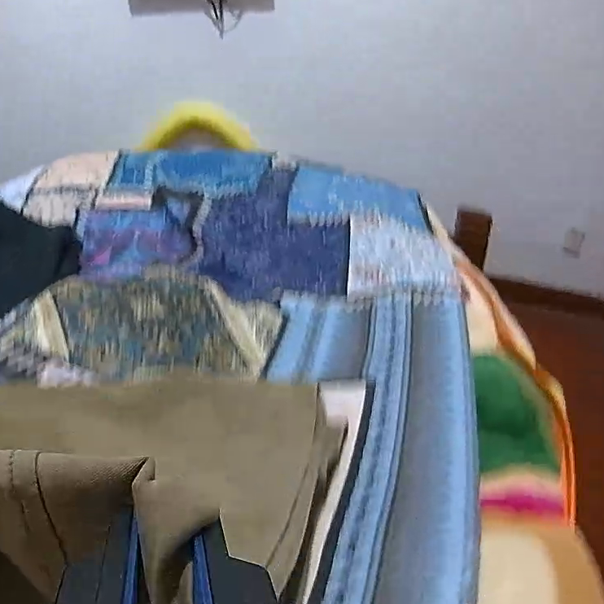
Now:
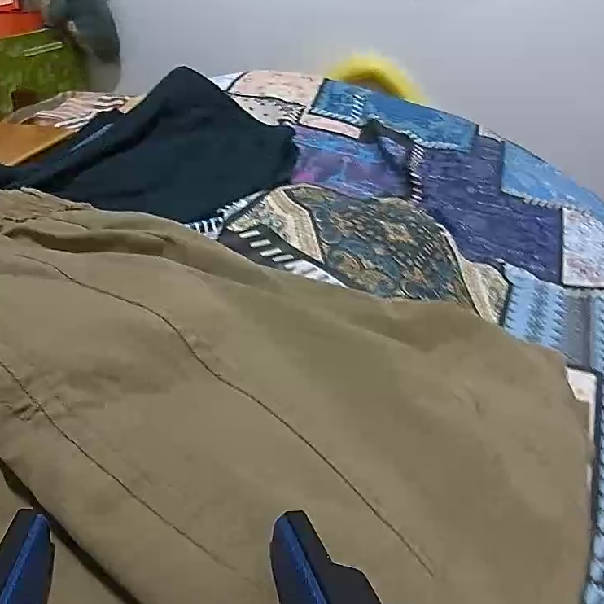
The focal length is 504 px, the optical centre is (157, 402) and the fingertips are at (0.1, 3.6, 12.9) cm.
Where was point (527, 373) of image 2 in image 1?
[264, 416]
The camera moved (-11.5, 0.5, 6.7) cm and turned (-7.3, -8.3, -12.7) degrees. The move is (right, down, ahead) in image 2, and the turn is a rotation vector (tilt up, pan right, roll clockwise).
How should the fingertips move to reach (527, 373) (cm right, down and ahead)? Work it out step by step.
In image 1: (264, 416)
Lens distortion: too large to triangulate
Depth ≈ 25.3 cm
Right of the camera ≈ 23.1 cm
Down from the camera ≈ -1.8 cm
From the fingertips = (right, down, depth) − fingertips = (23.1, -1.8, 25.3) − (0.1, 3.6, 12.9) = (23.0, -5.4, 12.4) cm
Between the fingers? no
